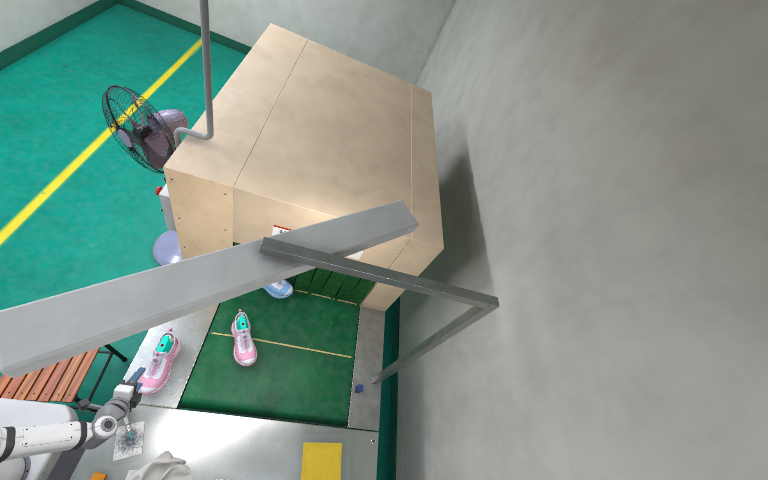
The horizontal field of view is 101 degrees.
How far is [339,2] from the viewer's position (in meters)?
3.766

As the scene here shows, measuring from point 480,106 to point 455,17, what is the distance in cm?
193.0

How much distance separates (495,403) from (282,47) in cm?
216.7

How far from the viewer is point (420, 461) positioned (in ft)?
5.953

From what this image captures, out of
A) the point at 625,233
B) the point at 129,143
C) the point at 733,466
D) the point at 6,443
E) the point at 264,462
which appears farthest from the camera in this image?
the point at 129,143

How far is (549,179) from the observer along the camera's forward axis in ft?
4.719

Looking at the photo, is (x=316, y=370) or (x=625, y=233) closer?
(x=625, y=233)

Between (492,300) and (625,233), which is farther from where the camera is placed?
(625,233)

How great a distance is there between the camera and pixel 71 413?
116.4 cm

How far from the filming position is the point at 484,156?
2.063 meters

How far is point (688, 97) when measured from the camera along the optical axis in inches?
38.01

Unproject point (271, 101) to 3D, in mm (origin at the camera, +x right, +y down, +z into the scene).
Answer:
(-539, -664, 1518)

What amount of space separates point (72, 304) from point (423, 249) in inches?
43.66

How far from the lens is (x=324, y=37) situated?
13.348 feet

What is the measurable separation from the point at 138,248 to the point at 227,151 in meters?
1.696

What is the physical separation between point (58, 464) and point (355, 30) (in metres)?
4.596

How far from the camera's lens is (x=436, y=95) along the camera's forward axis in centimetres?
341.7

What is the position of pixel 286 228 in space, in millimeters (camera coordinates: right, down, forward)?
(-409, -48, 1330)

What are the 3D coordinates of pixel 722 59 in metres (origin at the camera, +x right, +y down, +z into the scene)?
(0.968, -0.516, 0.906)

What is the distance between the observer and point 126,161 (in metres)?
2.722

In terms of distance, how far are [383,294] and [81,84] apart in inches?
141.63

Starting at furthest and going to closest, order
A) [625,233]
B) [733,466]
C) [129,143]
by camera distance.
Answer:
[129,143]
[625,233]
[733,466]
